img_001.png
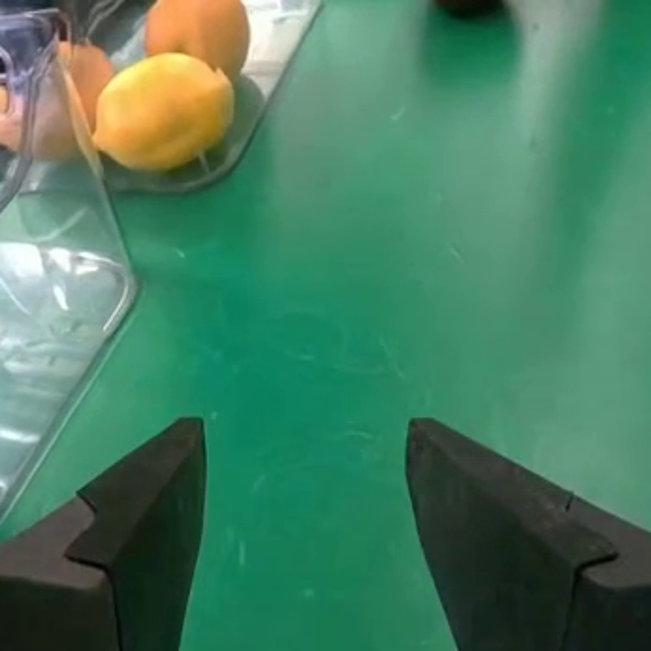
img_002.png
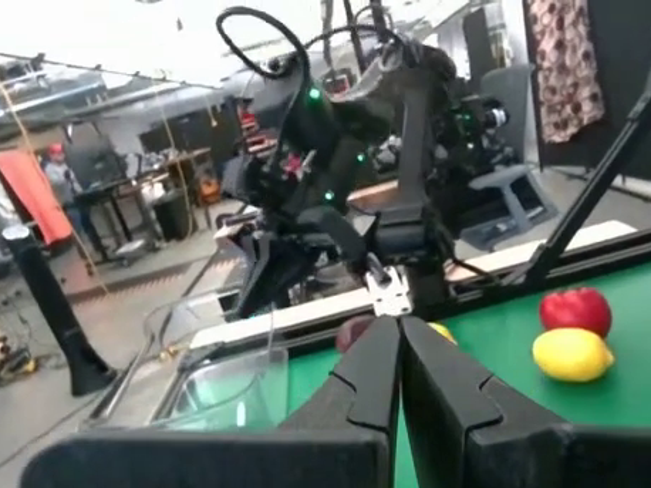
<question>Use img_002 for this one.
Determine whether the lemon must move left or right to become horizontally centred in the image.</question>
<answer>left</answer>
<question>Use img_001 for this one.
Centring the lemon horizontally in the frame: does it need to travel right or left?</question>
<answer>right</answer>
